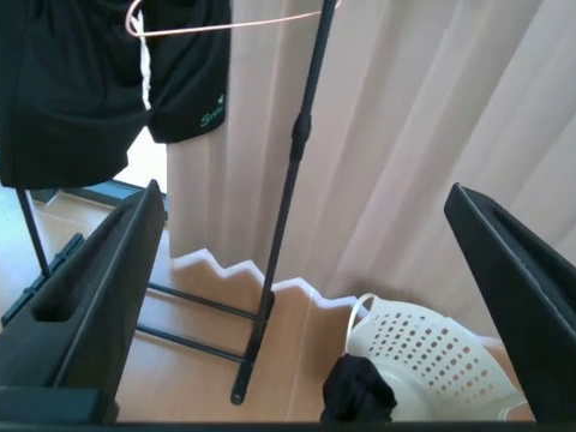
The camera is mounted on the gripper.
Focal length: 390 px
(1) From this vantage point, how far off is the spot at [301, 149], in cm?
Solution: 76.1 centimetres
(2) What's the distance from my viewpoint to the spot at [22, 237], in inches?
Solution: 56.6 inches
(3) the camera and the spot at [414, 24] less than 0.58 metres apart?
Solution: no
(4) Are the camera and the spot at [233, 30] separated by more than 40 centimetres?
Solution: yes
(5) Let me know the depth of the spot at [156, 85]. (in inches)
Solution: 30.8 inches
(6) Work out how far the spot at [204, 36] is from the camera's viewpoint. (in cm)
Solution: 80.1 centimetres
